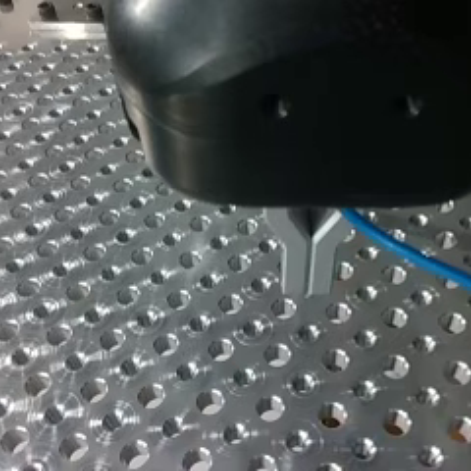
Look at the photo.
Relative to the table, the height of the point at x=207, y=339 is 0 millimetres.
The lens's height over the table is 183 millimetres.
